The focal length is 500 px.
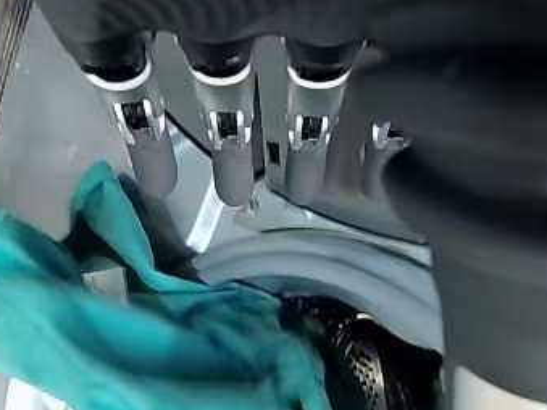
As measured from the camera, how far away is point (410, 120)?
6.6 centimetres

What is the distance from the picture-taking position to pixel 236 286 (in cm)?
29.8

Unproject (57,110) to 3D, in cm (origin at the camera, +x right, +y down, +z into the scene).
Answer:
(-16.1, -6.8, 40.8)

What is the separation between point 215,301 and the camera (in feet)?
0.995

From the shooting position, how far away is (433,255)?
76mm

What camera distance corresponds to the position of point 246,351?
11.28 inches

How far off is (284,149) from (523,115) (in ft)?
0.461

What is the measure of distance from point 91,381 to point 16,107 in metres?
0.273

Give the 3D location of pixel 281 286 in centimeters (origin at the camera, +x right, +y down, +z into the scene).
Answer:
(0.5, 4.5, 27.6)

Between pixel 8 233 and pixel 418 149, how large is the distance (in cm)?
25.7

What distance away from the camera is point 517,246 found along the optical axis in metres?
0.059

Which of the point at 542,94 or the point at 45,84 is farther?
the point at 45,84

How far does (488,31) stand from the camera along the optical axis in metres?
0.052

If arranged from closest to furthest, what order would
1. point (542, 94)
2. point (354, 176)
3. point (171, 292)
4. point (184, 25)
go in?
point (542, 94)
point (184, 25)
point (354, 176)
point (171, 292)

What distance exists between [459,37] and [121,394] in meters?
0.265

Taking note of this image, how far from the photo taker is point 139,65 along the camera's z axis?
13.3 centimetres

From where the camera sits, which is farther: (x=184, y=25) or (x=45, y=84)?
(x=45, y=84)

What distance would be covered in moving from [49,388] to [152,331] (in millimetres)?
63

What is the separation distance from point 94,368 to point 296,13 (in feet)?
0.801

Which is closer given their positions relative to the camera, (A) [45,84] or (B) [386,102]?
(B) [386,102]

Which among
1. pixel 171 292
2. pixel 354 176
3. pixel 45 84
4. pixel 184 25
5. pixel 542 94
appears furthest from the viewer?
pixel 45 84

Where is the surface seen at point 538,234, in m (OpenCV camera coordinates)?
(0.031, 0.003, 0.057)

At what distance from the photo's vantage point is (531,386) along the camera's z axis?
77 millimetres
